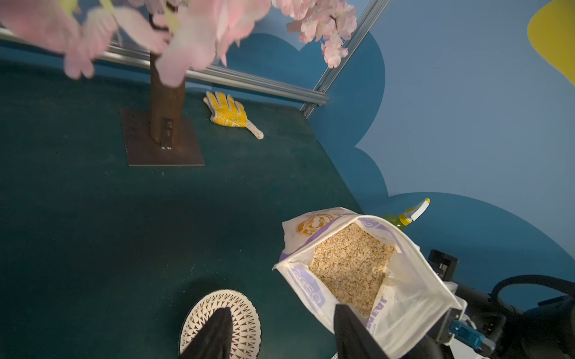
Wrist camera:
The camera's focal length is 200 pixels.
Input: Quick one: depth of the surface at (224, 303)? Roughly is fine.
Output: It's about 317 millimeters away.
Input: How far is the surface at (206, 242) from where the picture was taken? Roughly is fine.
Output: I'd estimate 380 millimeters.
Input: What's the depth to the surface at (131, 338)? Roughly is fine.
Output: Its depth is about 269 millimeters.
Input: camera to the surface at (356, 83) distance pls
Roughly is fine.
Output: 703 millimeters.
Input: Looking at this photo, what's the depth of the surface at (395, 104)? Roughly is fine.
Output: 631 millimeters.
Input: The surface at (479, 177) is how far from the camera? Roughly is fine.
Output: 528 millimeters or so.
